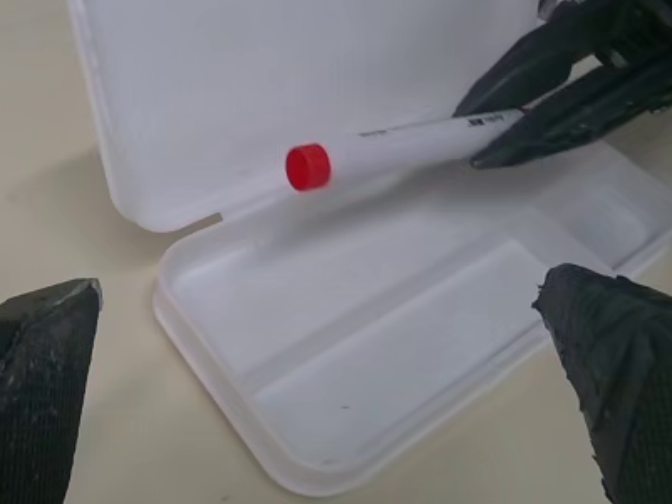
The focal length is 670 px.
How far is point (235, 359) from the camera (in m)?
0.20
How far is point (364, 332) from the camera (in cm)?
21.8
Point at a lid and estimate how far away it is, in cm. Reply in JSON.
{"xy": [252, 29], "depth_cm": 20.8}
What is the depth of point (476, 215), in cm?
25.9
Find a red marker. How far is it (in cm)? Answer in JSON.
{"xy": [446, 139], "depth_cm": 21.5}
